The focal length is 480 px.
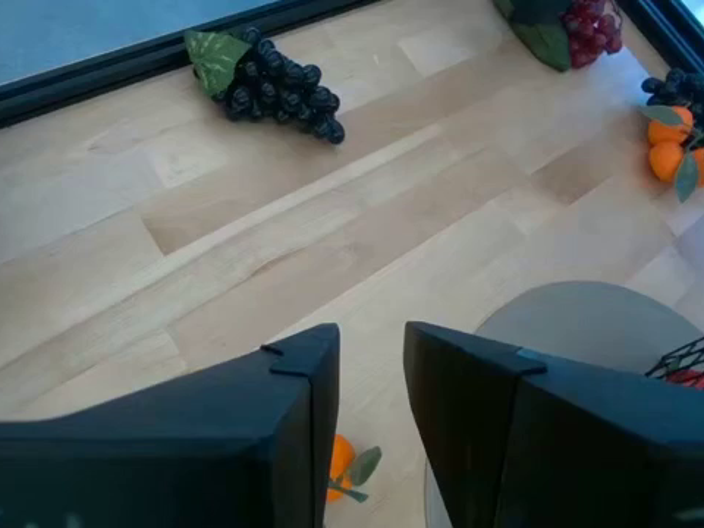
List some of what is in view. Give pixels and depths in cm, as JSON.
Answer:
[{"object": "orange", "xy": [342, 462], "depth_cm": 31.6}]

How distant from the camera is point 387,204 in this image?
420 millimetres

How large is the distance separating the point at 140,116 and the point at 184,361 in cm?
19.9

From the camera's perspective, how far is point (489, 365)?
0.231 ft

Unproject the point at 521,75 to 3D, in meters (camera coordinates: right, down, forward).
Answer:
(0.183, -0.204, 0.526)

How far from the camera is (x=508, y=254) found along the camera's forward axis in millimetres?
444

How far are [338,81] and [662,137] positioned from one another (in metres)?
0.357

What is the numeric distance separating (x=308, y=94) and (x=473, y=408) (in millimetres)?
346

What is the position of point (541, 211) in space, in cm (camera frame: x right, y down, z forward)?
(18.4, -5.1, 47.3)

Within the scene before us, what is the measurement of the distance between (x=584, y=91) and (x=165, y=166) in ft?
1.519

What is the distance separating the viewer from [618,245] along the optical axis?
0.490 m

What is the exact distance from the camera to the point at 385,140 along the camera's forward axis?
0.441 m

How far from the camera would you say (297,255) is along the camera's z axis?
0.377 meters

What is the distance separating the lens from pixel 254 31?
0.378 metres

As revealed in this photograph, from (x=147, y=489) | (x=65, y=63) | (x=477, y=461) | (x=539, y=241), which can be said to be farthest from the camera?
(x=539, y=241)

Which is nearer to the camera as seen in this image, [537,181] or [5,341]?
[5,341]

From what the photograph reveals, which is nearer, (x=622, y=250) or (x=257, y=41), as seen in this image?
(x=257, y=41)

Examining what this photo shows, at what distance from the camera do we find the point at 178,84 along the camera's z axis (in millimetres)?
392
